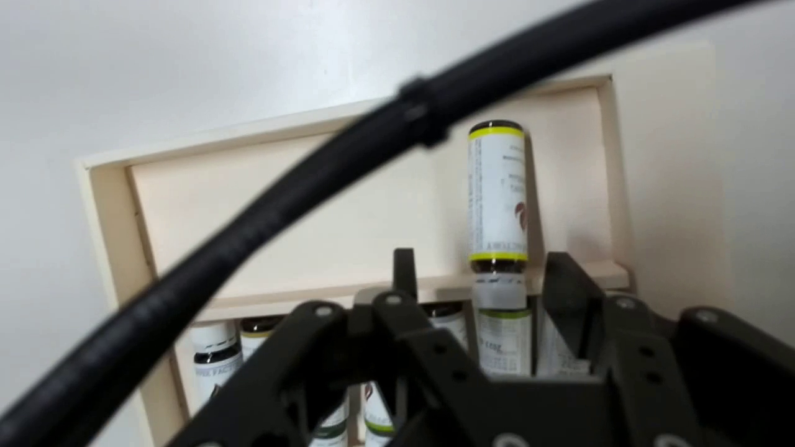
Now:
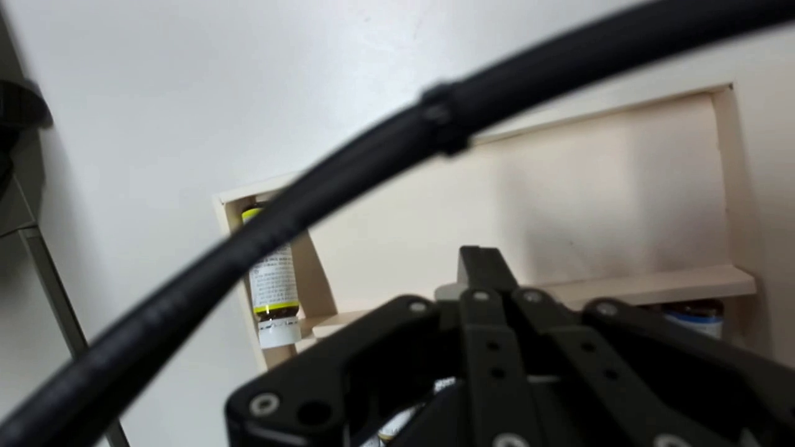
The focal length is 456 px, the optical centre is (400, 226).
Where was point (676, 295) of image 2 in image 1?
hidden
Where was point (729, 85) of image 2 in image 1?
[609, 77]
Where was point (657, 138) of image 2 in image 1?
[548, 130]
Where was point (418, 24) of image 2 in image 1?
out of view
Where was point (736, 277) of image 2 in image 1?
[614, 271]
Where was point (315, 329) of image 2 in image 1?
hidden
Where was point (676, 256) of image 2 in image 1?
[561, 250]
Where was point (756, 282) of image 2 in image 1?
[629, 276]
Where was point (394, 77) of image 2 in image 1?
[291, 46]
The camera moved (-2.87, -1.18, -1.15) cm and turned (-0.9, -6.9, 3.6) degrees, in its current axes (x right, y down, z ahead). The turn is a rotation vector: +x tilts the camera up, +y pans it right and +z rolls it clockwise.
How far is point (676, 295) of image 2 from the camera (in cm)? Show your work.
Same point in image 1: hidden, so can't triangulate
Depth ≈ 20.2 cm
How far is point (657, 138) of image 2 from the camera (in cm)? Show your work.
Same point in image 1: (548, 130)
Lens distortion: small
Without the rotation = (548, 130) rotated by (0.9, 6.9, -3.6) degrees = (605, 106)
Disparity in x = 605 - 657 = -52 px
Pixels from centre = 605 - 400 = 205 px
Depth = (focal length × move right - pixels from centre × move ahead) / disparity = (456 × (-2.87) - 205 × (-1.15)) / (-52) = (-1308.72 - (-235.75)) / (-52) = -1072.97 / (-52) = 20.6 cm
